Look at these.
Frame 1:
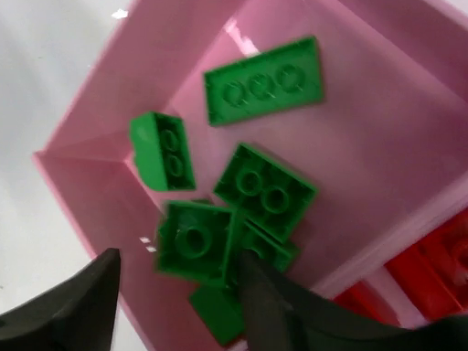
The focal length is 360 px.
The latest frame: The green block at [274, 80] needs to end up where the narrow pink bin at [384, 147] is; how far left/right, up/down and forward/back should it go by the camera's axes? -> right by 0.050 metres / down by 0.037 metres / back by 0.015 metres
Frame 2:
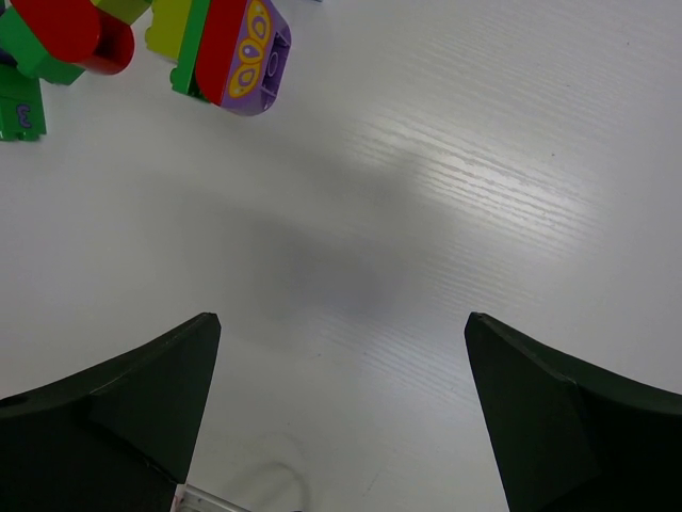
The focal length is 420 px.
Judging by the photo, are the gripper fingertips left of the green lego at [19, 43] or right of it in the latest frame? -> right
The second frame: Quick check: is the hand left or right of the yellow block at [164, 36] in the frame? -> right
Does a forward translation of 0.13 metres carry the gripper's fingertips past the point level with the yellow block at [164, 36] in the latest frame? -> no
